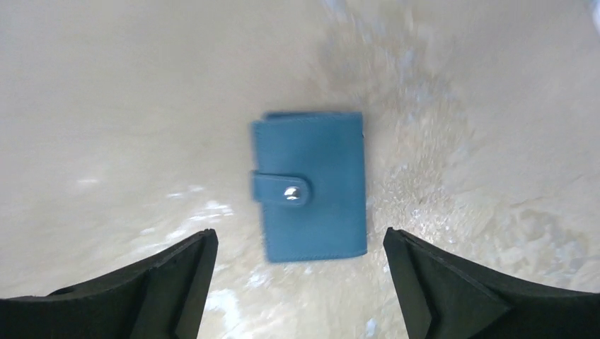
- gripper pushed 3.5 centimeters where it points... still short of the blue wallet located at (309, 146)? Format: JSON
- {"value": true}
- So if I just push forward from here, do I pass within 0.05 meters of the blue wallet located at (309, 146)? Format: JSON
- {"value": true}
